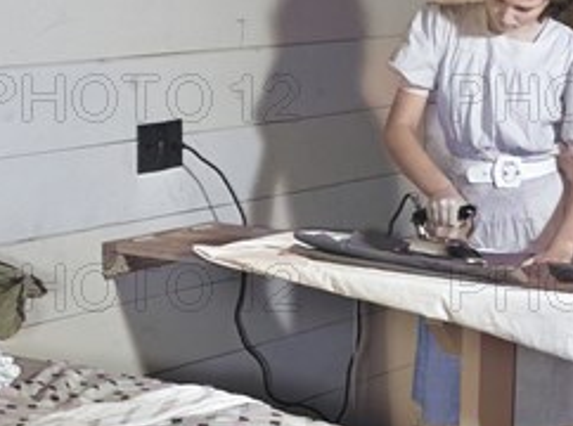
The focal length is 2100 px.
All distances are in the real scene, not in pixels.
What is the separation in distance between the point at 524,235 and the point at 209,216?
70 cm

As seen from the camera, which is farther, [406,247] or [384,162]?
[384,162]

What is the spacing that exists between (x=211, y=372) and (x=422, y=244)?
2.79 ft

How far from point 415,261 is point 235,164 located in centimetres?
87

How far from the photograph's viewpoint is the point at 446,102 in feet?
14.3

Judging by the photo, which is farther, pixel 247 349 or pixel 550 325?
pixel 247 349

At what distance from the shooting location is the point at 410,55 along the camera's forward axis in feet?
14.3

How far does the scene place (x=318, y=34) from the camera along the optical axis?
16.0 ft

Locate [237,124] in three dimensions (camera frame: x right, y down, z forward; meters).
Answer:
(-0.11, -0.20, 4.66)

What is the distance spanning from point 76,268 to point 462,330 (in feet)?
2.56

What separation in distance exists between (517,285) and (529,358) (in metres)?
0.59

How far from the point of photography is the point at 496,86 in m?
4.29

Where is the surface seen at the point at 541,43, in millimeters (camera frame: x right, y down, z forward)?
(515, -343, 4285)

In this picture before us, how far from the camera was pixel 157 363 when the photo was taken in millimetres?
4508

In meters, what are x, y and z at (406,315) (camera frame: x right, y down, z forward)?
(0.30, 0.26, 5.33)

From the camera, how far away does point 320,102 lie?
4.92 meters

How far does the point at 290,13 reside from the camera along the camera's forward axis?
4.78 m

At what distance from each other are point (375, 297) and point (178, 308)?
0.79 m

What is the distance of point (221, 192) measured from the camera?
463 cm

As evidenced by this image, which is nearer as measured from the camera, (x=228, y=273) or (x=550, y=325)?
(x=550, y=325)

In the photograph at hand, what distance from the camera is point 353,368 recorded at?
5200 millimetres
